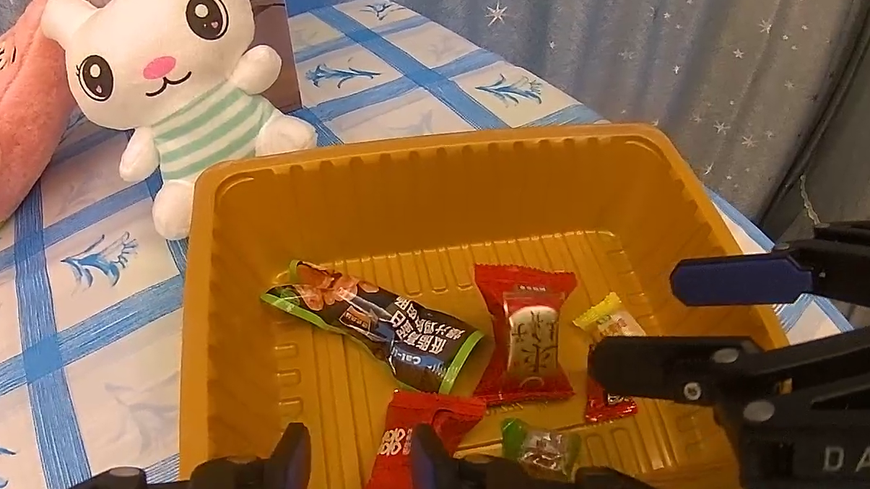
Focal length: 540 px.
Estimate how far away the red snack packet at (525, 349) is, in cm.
26.4
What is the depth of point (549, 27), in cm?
61.9
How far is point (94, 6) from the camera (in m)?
0.274
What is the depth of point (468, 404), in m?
0.239
